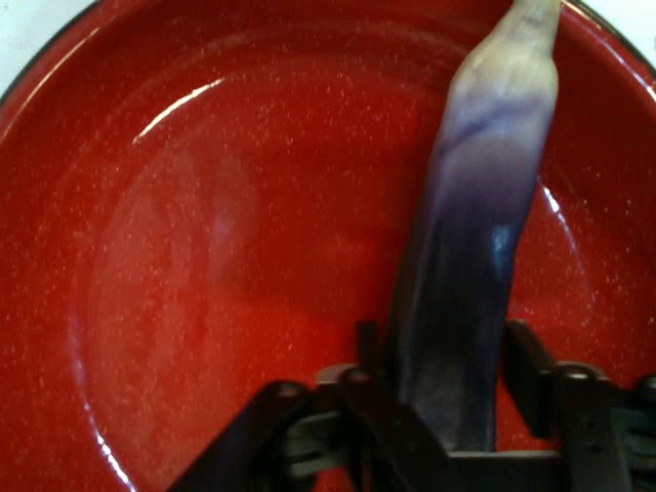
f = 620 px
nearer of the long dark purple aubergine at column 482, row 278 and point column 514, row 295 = long dark purple aubergine at column 482, row 278
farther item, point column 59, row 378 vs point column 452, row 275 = point column 59, row 378
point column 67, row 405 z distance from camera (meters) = 0.214
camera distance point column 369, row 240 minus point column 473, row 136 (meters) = 0.041
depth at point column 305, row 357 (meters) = 0.218
